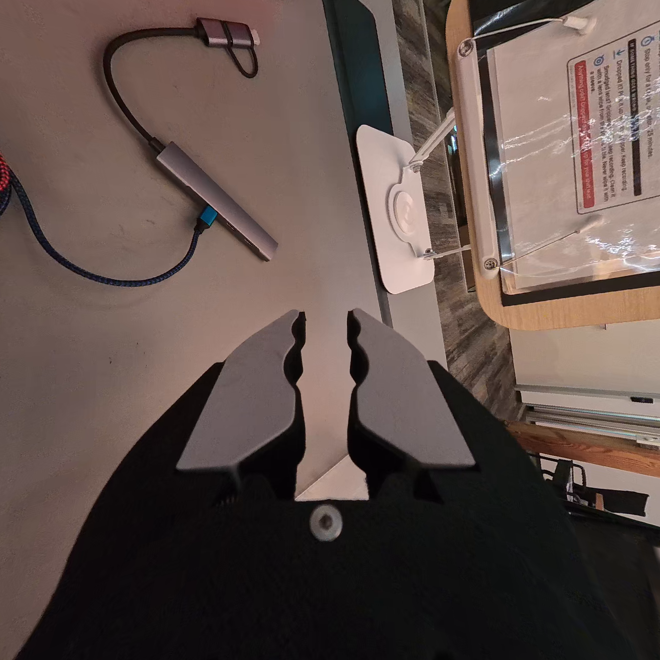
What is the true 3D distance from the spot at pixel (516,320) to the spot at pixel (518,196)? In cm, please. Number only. 12.1
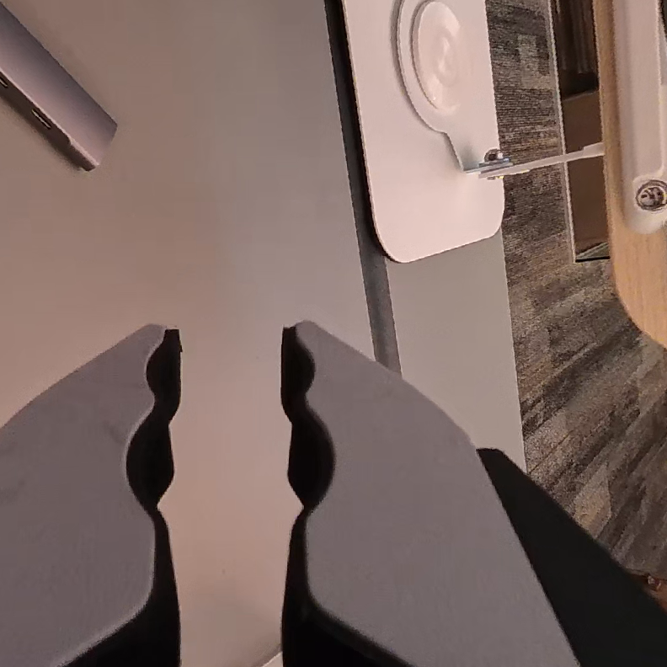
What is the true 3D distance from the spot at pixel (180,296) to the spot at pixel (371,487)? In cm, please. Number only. 19.9
